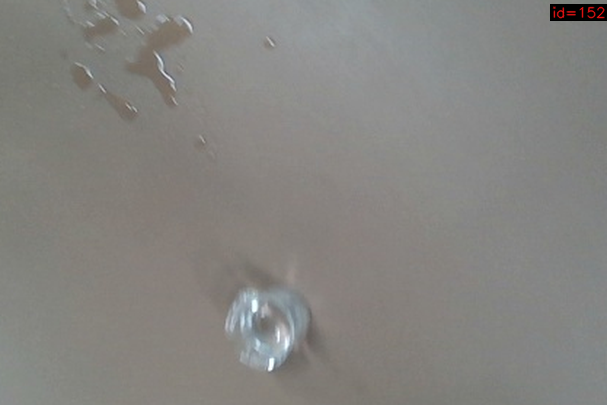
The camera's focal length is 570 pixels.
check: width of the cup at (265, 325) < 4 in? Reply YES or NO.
YES.
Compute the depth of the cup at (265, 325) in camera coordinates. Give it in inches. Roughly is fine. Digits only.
17
